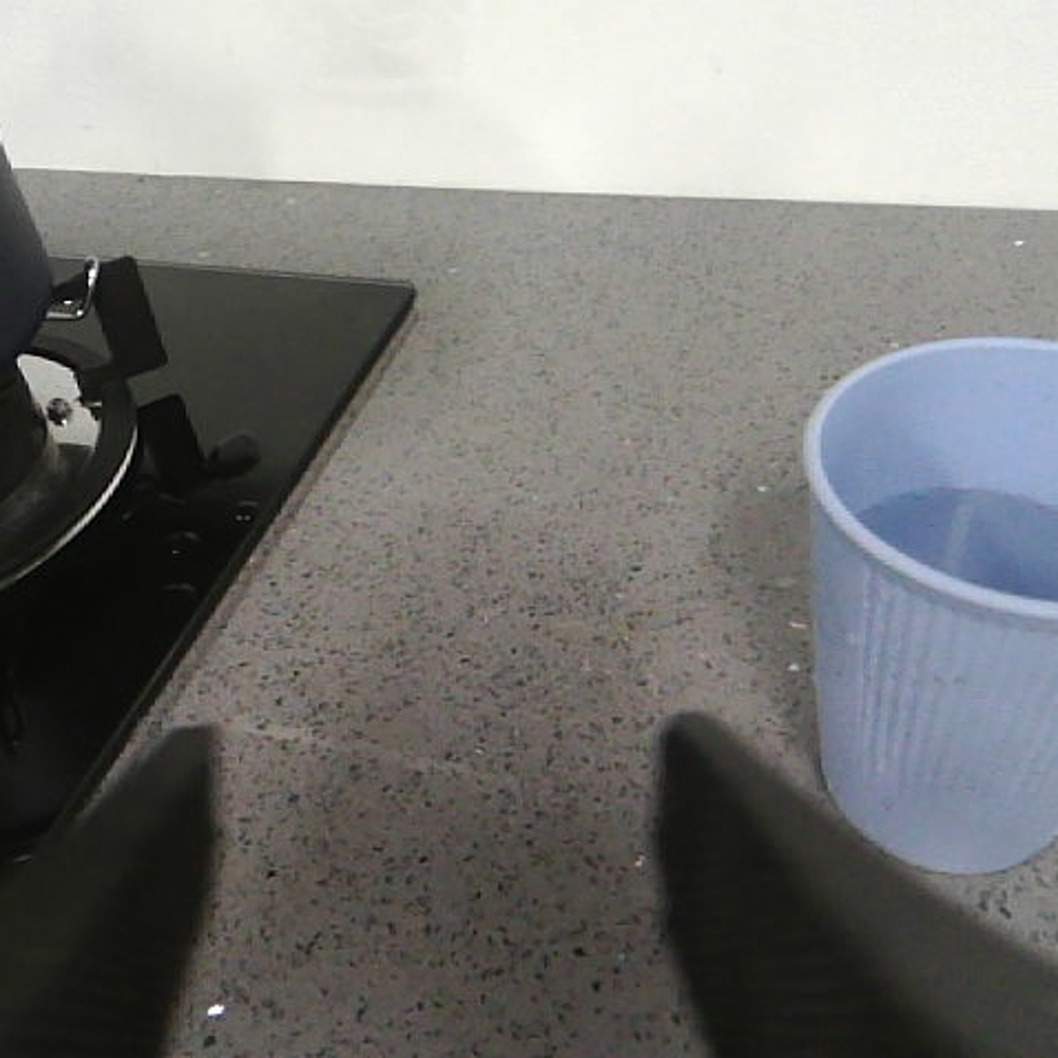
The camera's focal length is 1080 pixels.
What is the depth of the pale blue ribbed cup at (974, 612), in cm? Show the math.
Actual span ≈ 12.3 cm
Opposite edges: (974, 339), (974, 870)
Apparent span = 870 - 339 = 531 px
Distance from the camera = focal length * actual span / apparent span = 1080 * 12.3 / 531 = 25.0 cm
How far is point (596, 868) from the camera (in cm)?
27.6
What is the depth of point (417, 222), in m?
0.542
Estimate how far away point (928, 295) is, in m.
0.439
